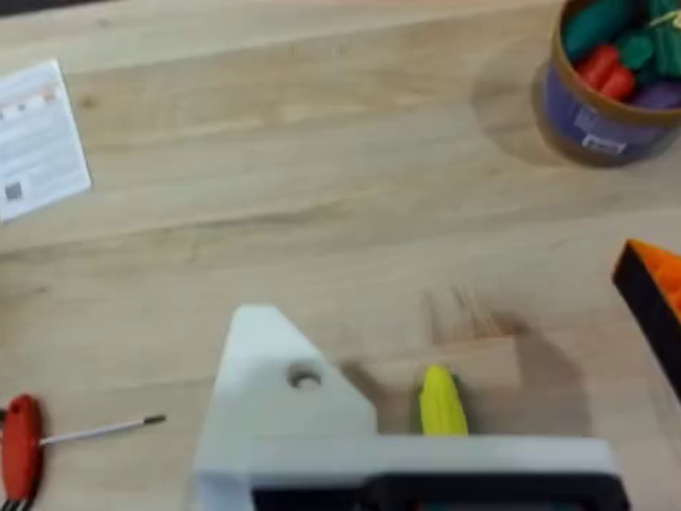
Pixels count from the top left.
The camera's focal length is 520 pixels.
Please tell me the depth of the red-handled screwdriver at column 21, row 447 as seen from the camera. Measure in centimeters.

about 43.6 cm

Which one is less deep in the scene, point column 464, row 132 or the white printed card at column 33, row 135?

point column 464, row 132

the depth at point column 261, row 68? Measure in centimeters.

about 55.4 cm

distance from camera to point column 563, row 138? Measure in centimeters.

about 46.8 cm

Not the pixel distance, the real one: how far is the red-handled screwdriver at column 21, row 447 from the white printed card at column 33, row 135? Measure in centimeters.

about 32.4 cm

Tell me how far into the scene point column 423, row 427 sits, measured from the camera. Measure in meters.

about 0.399 m

